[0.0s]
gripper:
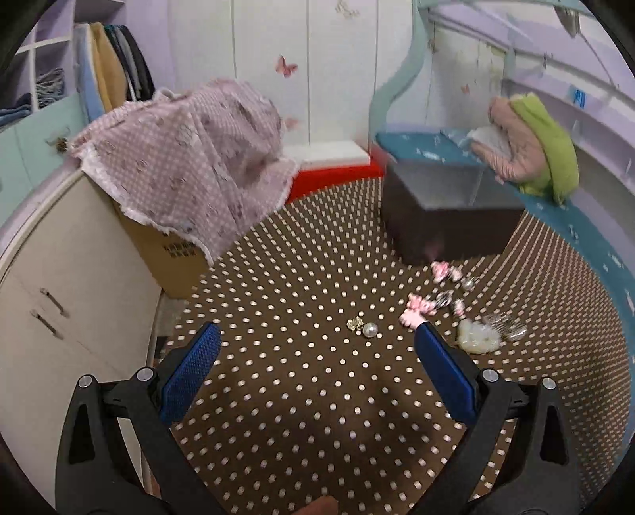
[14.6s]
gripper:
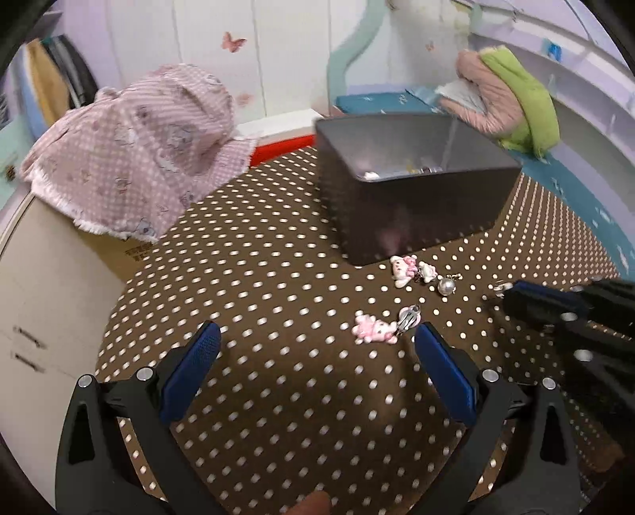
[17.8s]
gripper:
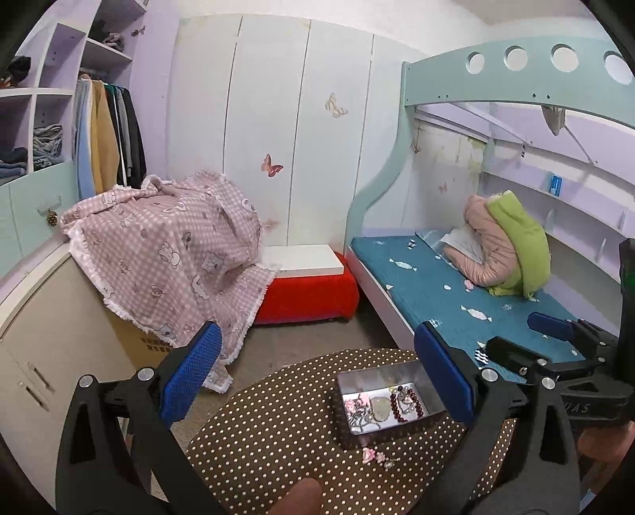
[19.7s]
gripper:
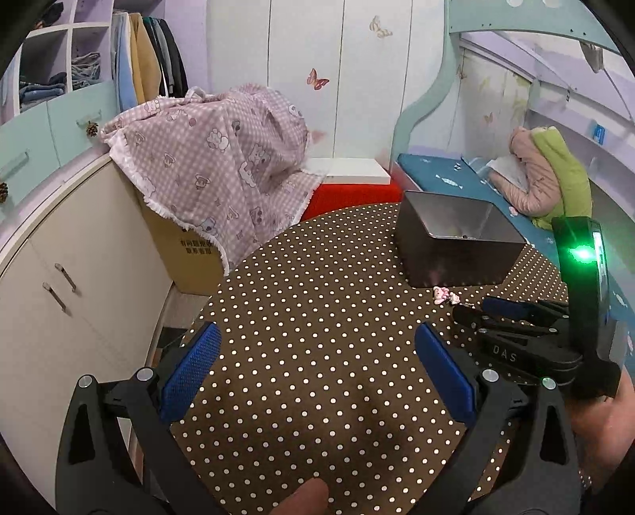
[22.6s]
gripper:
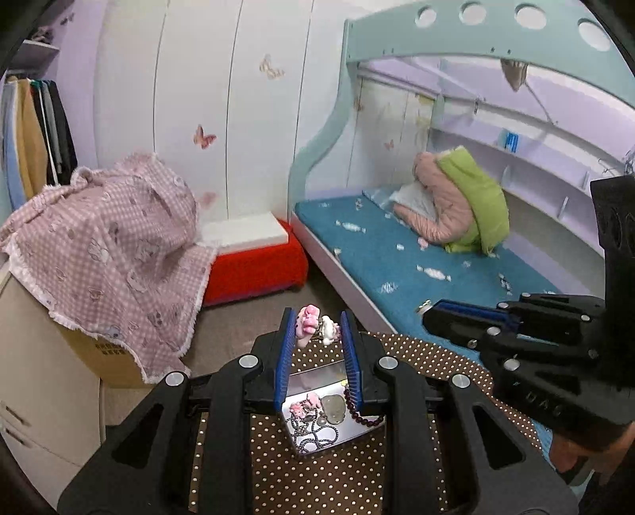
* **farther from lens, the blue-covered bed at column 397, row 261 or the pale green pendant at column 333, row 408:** The blue-covered bed
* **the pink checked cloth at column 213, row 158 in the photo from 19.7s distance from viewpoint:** 63.4 cm
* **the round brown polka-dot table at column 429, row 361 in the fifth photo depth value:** 33.6 cm
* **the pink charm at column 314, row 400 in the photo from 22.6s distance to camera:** 27.4 cm
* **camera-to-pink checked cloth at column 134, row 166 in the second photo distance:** 47.0 cm
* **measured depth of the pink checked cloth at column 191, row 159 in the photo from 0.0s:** 58.2 cm
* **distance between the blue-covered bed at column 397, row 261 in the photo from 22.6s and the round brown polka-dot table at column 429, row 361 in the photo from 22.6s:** 76.7 cm
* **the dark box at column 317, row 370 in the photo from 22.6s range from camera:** 25.4 cm
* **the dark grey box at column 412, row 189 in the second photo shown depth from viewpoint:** 11.7 cm
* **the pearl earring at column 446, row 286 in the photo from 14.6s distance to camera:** 13.7 cm
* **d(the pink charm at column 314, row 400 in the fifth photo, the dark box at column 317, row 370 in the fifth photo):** 5.9 cm
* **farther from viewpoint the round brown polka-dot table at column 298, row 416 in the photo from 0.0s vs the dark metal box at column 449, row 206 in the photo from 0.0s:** The dark metal box
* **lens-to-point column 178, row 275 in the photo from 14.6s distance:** 16.4 cm
